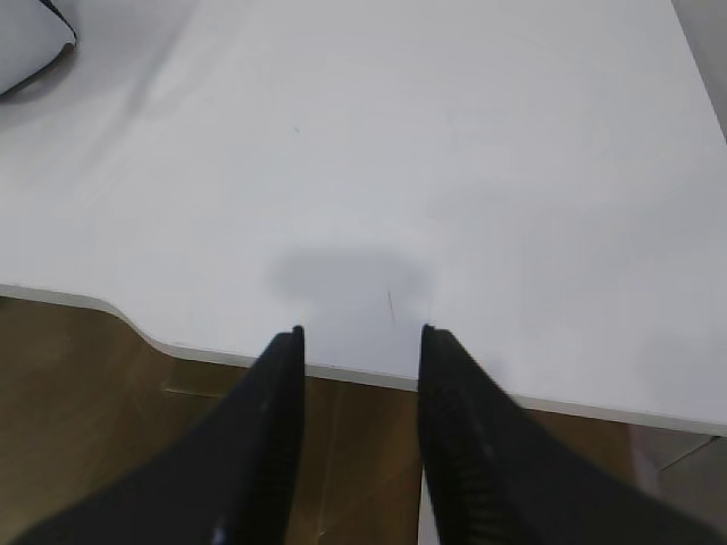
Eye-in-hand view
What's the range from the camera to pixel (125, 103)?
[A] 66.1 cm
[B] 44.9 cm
[B] 44.9 cm
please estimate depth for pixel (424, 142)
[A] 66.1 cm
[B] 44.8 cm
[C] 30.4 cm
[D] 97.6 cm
[B] 44.8 cm
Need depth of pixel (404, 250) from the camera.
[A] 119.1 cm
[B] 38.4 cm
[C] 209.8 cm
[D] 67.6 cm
[B] 38.4 cm
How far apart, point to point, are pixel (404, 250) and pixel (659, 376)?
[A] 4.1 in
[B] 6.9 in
[B] 6.9 in
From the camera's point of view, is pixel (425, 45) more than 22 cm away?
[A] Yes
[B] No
[A] Yes
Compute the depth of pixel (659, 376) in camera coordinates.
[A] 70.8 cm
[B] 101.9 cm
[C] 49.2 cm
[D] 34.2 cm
[D] 34.2 cm
